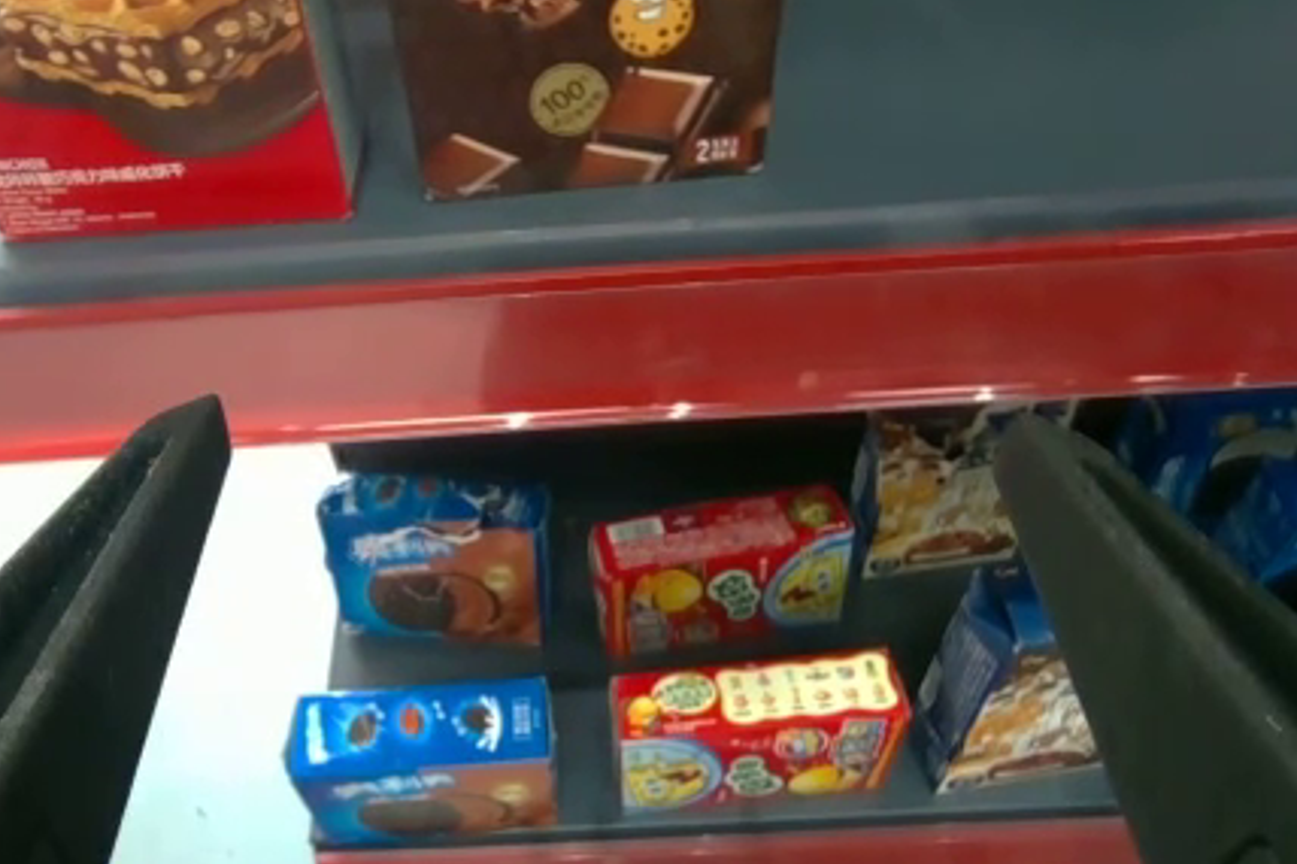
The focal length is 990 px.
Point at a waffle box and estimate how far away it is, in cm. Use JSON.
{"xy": [119, 62], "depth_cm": 22.0}
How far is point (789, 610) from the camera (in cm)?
58.0
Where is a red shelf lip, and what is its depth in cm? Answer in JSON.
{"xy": [1265, 304], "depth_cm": 23.6}
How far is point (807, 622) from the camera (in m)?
0.590
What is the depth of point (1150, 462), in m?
0.561
